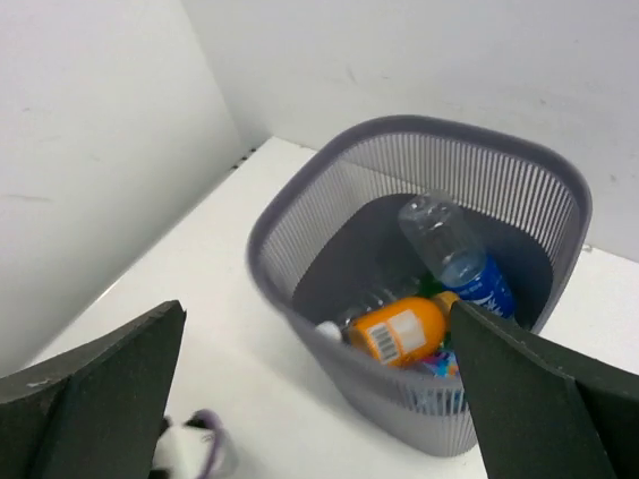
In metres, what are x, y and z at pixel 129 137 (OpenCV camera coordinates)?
(-0.360, -0.193, 0.843)

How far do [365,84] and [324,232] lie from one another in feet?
1.063

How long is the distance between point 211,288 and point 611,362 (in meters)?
0.584

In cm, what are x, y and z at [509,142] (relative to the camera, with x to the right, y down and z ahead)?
(17.6, -9.0, 41.1)

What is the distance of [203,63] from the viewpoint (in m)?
0.914

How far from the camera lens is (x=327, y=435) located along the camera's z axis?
0.556 metres

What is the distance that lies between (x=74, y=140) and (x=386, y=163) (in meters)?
0.574

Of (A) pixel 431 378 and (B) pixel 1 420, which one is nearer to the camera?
(B) pixel 1 420

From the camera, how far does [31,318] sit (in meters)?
0.811

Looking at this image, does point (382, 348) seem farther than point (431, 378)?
Yes

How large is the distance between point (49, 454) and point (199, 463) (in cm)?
33.4

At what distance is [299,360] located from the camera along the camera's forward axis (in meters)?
0.630

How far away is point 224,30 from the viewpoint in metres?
0.820

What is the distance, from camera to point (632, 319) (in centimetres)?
56.2

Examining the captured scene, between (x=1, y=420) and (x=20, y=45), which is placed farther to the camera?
(x=20, y=45)

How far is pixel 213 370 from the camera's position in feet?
2.133

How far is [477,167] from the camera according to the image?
0.449 meters

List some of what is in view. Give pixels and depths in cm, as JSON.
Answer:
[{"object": "orange bottle", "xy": [401, 330], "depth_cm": 43.9}, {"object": "blue label", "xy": [486, 288], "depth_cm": 48.7}]
